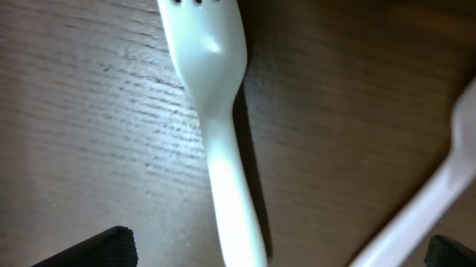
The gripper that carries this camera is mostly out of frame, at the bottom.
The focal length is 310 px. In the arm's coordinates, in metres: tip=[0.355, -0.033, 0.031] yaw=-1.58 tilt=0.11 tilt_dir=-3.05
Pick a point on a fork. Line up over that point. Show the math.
Fork: at (202, 23)
Going straight down, the gripper lands at: (276, 171)
Gap right in the image ≈ -0.024 m
Gap up in the image ≈ 0.061 m
Image right, in the arm's axes = (cos(yaw), sin(yaw)) = (cos(-1.58), sin(-1.58)) = (-0.009, -1.000)
Image up, in the arm's axes = (-sin(yaw), cos(yaw)) = (1.000, -0.009)
Move = gap right × image right + gap up × image up = -0.024 × (-0.009, -1.000) + 0.061 × (1.000, -0.009) = (0.061, 0.023) m
New position = tip + move = (0.355, -0.033) + (0.061, 0.023) = (0.416, -0.010) m
Distance to move = √(0.061² + 0.023²) = 0.065 m
Lined up already (within 0.02 m)? 0.065 ≥ 0.02, so no
